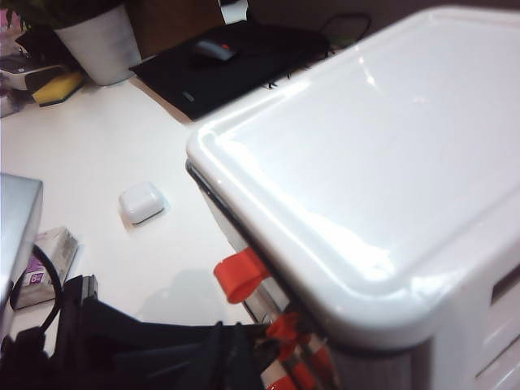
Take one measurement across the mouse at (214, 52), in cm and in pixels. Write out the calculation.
Actual size: about 4.1 cm
Edges: (214, 63), (215, 40)
Apparent size = sqrt((215 - 214)^2 + (63 - 40)^2) = 23 px
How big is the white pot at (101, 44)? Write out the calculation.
Actual size: about 13.3 cm
Edges: (76, 59), (134, 37)
Apparent size = sqrt((134 - 76)^2 + (59 - 37)^2) = 62 px
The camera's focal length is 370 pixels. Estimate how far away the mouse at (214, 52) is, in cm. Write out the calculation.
Distance = focal length * actual size / apparent size = 370 * 4.1 / 23 = 66.0 cm
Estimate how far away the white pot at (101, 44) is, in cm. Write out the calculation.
Distance = focal length * actual size / apparent size = 370 * 13.3 / 62 = 79.4 cm
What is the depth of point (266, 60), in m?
0.621
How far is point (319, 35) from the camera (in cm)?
64.0
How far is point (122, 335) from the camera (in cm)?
16.0
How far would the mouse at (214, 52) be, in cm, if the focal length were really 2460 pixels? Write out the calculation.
Distance = focal length * actual size / apparent size = 2460 * 4.1 / 23 = 438.5 cm
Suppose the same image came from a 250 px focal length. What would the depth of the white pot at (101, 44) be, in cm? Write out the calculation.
Distance = focal length * actual size / apparent size = 250 * 13.3 / 62 = 53.6 cm
